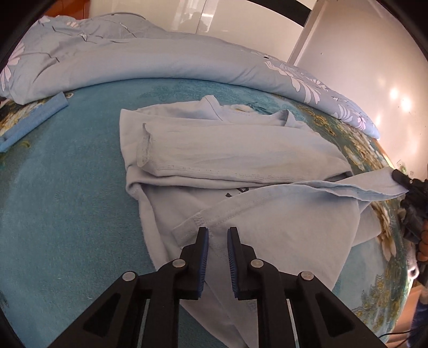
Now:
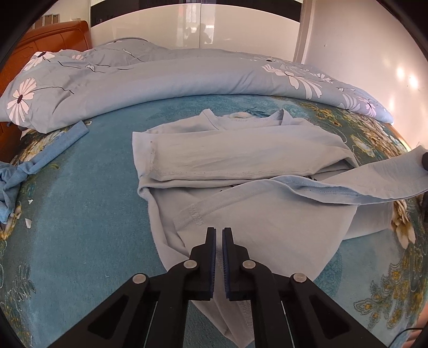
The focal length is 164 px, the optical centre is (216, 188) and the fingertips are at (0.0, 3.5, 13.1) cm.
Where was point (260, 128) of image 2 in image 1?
[266, 127]
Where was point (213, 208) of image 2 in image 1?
[223, 217]
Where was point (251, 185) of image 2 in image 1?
[267, 190]
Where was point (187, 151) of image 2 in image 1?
[189, 140]
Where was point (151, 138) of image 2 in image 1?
[143, 120]
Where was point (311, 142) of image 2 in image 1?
[314, 149]
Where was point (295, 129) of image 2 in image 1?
[299, 133]
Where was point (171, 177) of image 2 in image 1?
[171, 172]
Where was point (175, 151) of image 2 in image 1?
[174, 140]
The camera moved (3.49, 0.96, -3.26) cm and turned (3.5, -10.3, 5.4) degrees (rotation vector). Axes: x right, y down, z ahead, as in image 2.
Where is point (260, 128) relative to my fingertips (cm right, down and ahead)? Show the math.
Same point in image 1: (266, 127)
Lens distortion: small
Without the rotation = (266, 127) rotated by (-3.5, 10.3, -5.4) degrees = (293, 128)
Shift in x = 293 - 260 = 33 px
Pixels from centre = 293 - 216 = 77 px
Depth = (focal length * move right - pixels from centre * move ahead) / shift = (164 * 3.49 - 77 * (-3.26)) / 33 = (572.36 - (-251.02)) / 33 = 823.38 / 33 = 25.0 cm
Right of the camera ≈ 7.1 cm
Down from the camera ≈ -9.7 cm
Offset = (right, down, depth) - fingertips = (7.1, -9.7, 25.0) - (0.0, 3.5, 13.1) = (7.1, -13.2, 11.9) cm
Between the fingers? no
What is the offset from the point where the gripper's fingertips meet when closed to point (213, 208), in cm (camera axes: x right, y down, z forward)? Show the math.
Same point in image 1: (223, 217)
Lens distortion: small
Without the rotation = (223, 217) rotated by (-3.5, 10.3, -5.4) degrees = (257, 226)
Shift in x = 257 - 213 = 44 px
Pixels from centre = 257 - 216 = 41 px
Depth = (focal length * move right - pixels from centre * move ahead) / shift = (164 * 3.49 - 41 * (-3.26)) / 44 = (572.36 - (-133.66)) / 44 = 706.02 / 44 = 16.0 cm
Right of the camera = (x - centre x) * depth / focal length = (213 - 216) * 16.0 / 164 = -0.3 cm
Down from the camera = (y - centre y) * depth / focal length = (208 - 188) * 16.0 / 164 = 2.0 cm
Offset = (right, down, depth) - fingertips = (-0.3, 2.0, 16.0) - (0.0, 3.5, 13.1) = (-0.3, -1.5, 2.9) cm
Between the fingers? no
